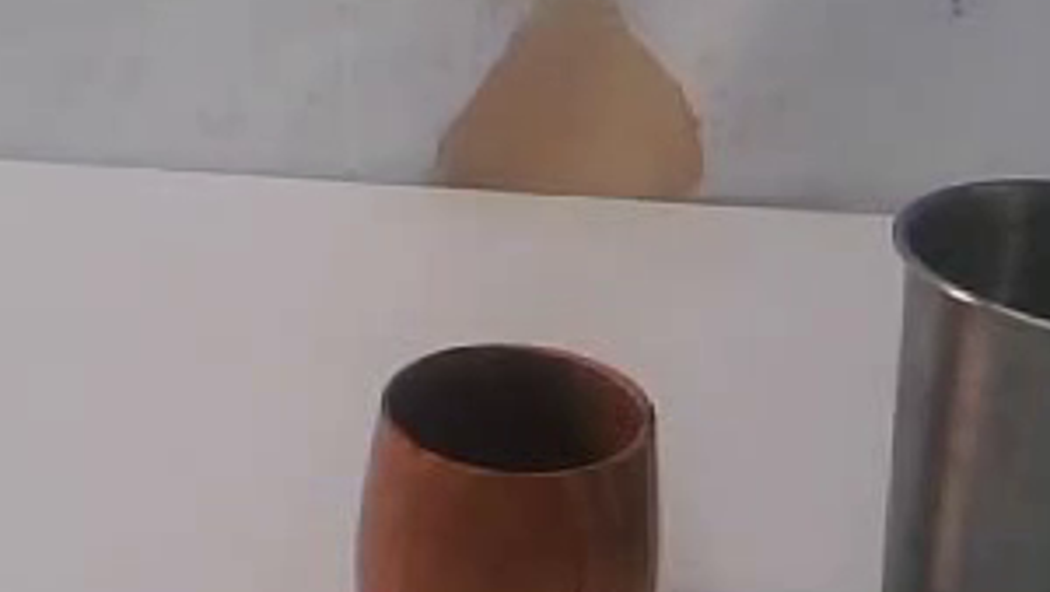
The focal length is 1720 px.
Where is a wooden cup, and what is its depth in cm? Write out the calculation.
Pixel: (509, 530)
Edge pixels: (358, 530), (656, 530)
Size in pixels = 656 - 358 = 298 px
Physical size ≈ 6.9 cm
Depth = focal length * physical size / size in pixels = 1720 * 6.9 / 298 = 39.8 cm
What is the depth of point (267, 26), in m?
0.69
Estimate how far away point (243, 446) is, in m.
0.53
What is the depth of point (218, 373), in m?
0.57
